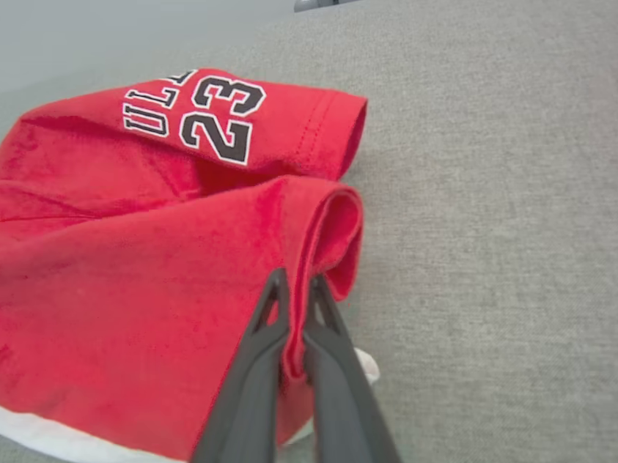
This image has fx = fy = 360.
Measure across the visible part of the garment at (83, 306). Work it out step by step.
Physical size ~ 15.6 cm
Endpoints: (63, 424), (122, 88)
Apparent size = sqrt((122 - 63)**2 + (424 - 88)**2) = 341 px
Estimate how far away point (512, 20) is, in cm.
22.4
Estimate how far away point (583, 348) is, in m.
0.127
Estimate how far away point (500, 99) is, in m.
0.190
